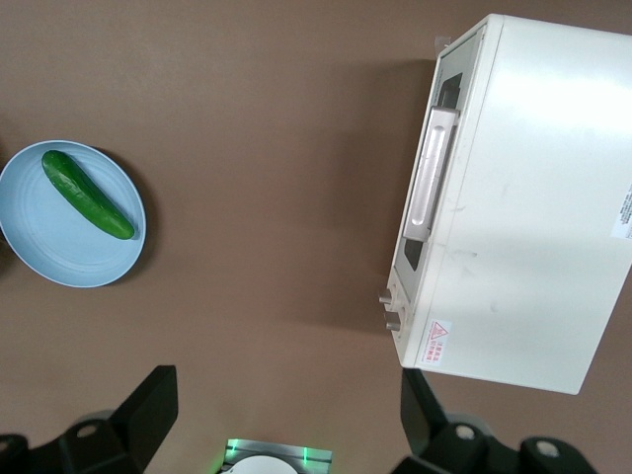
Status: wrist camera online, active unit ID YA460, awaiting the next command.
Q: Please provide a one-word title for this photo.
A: Workspace
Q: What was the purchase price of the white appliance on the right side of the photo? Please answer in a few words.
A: The photo cannot tell this.
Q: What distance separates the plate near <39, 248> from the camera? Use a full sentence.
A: From the viewpoint of this photo, the plate near <39, 248> is 59.5 centimeters away.
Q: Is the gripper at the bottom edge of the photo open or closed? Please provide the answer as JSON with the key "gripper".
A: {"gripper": "open"}
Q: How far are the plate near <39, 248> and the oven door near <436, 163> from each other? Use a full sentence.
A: Measured point to point, the plate near <39, 248> and the oven door near <436, 163> are 60.7 centimeters apart.
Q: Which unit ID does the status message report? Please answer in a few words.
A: YA460
